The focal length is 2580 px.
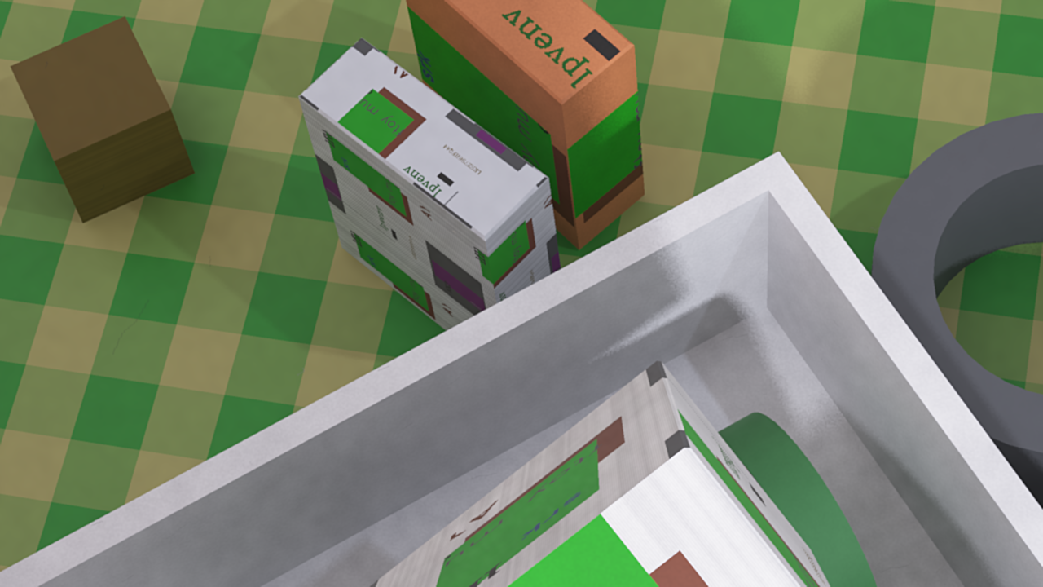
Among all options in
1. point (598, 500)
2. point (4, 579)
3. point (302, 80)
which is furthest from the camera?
point (302, 80)

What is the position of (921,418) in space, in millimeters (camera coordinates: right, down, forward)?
(109, 34, 701)

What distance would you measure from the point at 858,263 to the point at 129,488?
23.3 cm

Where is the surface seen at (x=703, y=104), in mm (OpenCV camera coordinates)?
(59, -61, 829)

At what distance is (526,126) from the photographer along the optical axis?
0.767m

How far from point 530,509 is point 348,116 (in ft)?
0.687

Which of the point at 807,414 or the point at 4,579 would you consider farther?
the point at 807,414

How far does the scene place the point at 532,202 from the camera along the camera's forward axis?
717mm

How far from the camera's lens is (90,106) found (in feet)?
2.623

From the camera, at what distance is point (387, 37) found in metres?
0.850

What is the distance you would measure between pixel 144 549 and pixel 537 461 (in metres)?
0.133

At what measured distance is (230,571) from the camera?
74.1cm

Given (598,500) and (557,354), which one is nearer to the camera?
(598,500)

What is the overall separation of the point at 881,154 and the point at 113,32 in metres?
0.245

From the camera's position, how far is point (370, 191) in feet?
2.462

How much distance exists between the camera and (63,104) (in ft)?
2.626

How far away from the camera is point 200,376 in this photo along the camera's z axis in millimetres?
797

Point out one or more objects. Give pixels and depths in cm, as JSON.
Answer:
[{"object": "cube", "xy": [103, 119], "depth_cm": 79.7}]
